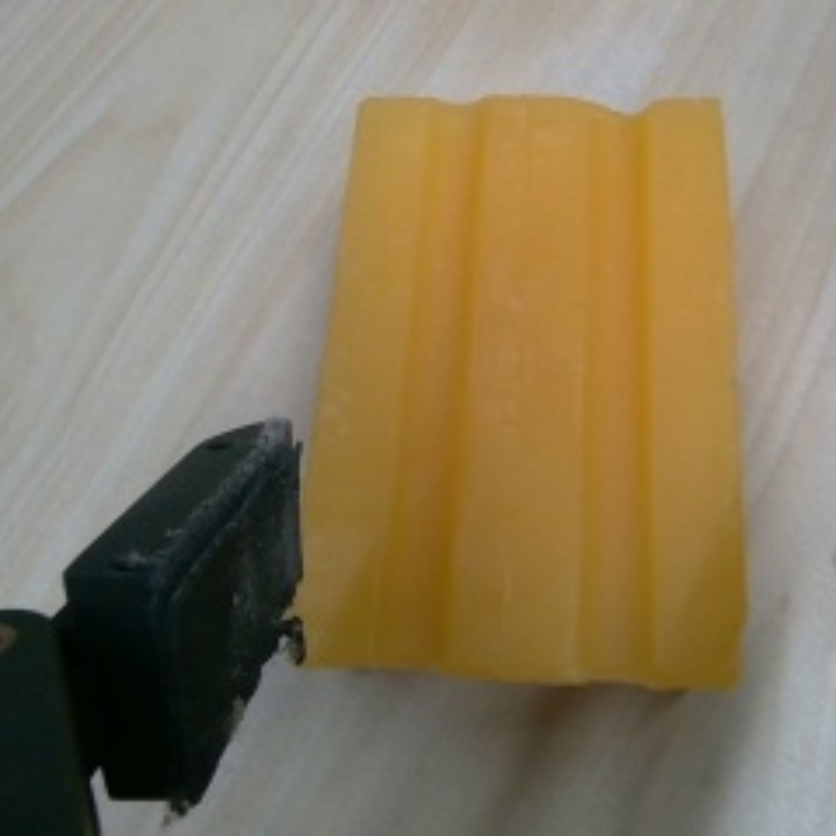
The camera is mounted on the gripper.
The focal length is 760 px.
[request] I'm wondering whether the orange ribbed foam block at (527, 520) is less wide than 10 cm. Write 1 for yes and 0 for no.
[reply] 1
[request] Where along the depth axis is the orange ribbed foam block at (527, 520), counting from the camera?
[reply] 0.120 m.
